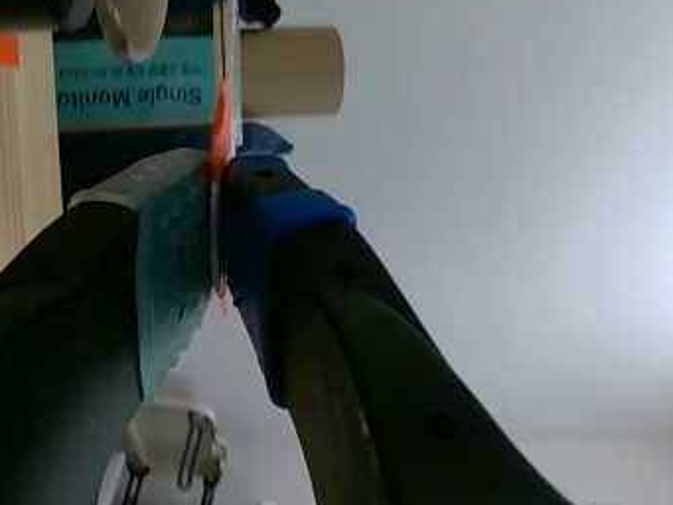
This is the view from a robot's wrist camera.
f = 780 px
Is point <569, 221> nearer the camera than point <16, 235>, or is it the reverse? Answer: point <16, 235>
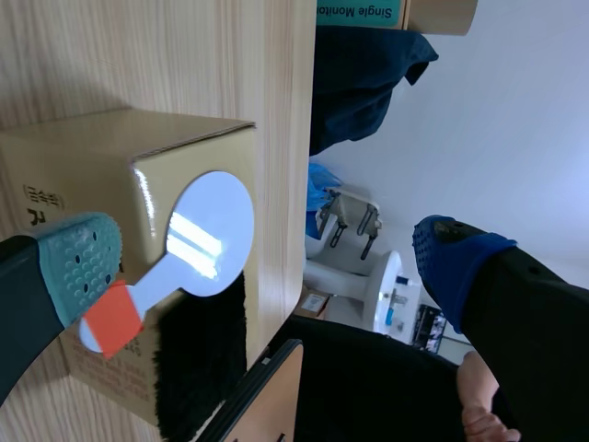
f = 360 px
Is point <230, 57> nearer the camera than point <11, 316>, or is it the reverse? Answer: point <11, 316>
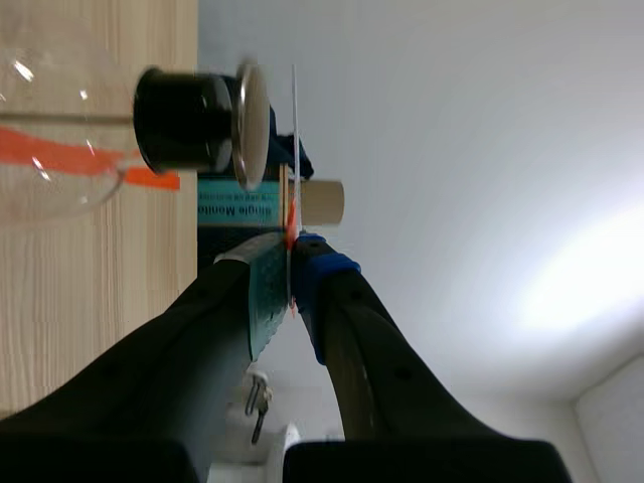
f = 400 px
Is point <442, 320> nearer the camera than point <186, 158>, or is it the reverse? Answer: point <186, 158>
